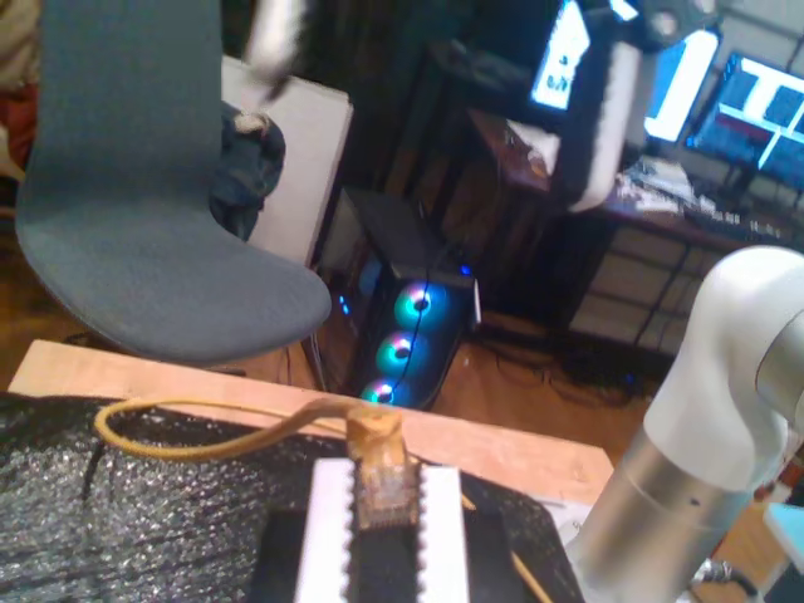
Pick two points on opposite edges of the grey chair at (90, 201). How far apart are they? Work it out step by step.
True span: about 39.7 cm
Opposite edges: (17, 229), (220, 152)
Apparent span = sqrt((220 - 17)^2 + (229 - 152)^2) = 217 px
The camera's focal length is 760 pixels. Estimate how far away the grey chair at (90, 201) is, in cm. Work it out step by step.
Depth = focal length * true span / apparent span = 760 * 39.7 / 217 = 139.0 cm
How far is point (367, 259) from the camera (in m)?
1.746
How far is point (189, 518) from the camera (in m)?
0.490
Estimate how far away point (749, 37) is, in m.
2.235
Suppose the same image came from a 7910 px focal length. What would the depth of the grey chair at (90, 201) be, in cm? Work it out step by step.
Depth = focal length * true span / apparent span = 7910 * 39.7 / 217 = 1447.1 cm
